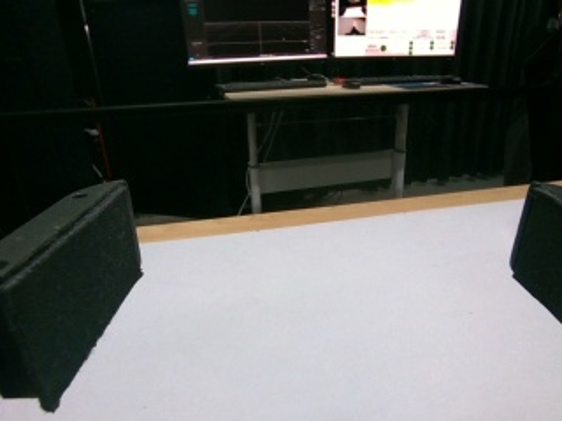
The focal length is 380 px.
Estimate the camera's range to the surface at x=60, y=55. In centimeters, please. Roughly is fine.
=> About 131 centimeters.
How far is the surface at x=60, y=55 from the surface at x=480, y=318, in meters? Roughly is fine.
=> About 1.49 meters.
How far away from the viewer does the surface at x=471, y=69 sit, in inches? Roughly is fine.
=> About 94 inches.
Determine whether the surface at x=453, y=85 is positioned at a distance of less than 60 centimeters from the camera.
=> No.
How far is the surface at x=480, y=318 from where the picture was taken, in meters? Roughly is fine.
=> About 0.31 meters.
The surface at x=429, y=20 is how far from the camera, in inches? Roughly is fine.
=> About 69 inches.
